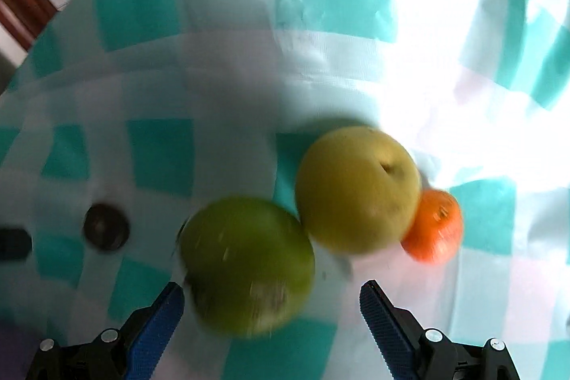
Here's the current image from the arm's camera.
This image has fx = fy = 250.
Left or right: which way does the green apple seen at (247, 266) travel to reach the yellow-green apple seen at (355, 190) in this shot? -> right
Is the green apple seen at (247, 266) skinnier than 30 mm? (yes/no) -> no
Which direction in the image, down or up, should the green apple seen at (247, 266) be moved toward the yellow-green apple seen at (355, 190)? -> up
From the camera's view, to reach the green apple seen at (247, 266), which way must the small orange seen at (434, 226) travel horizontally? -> left
